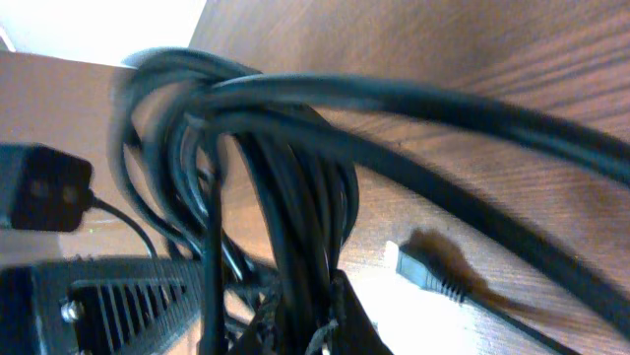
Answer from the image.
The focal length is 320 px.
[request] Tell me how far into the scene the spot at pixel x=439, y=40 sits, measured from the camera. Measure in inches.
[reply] ~7.2in
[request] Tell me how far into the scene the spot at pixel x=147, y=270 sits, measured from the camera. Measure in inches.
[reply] ~5.8in
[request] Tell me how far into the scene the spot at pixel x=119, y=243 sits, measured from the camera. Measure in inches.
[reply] ~30.7in
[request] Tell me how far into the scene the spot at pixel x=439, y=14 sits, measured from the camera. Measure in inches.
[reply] ~7.1in
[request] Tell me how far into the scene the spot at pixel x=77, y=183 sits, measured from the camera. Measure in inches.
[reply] ~7.2in
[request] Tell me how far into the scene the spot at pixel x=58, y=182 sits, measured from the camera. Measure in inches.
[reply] ~6.8in
